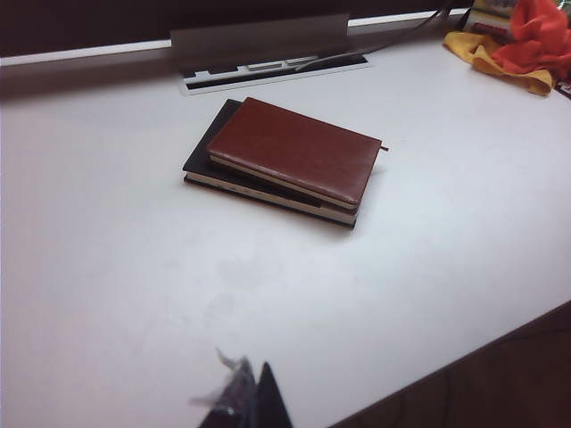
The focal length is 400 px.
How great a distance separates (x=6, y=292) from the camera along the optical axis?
43.5cm

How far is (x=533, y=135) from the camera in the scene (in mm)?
740

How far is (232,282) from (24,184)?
1.008 feet

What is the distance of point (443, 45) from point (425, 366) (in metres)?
0.757

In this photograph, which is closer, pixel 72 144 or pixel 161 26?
pixel 72 144

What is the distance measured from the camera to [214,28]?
2.444ft

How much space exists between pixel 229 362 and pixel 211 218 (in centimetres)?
19.0

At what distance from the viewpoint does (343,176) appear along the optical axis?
1.789ft

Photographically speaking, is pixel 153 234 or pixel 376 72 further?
pixel 376 72

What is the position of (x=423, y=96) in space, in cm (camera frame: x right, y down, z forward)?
(25.0, -22.7, 78.0)

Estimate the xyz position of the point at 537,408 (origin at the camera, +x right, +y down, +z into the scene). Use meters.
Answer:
(0.717, 0.569, 1.188)

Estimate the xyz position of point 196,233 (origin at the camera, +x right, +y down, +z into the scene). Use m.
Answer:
(-0.122, 0.023, 0.513)

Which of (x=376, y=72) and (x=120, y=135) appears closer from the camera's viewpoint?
(x=120, y=135)

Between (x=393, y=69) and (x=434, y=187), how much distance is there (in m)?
0.329

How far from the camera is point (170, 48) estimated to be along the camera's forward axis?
77.9 cm

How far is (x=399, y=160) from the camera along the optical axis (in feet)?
2.138

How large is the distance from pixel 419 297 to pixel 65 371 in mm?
390

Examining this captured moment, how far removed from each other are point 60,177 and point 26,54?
0.318 meters

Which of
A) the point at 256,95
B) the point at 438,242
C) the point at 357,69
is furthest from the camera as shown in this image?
the point at 357,69

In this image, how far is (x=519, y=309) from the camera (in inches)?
19.62

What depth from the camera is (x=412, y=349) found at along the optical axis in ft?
1.472

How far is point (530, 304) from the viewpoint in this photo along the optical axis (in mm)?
505

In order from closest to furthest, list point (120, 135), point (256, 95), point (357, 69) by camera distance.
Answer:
point (120, 135)
point (256, 95)
point (357, 69)
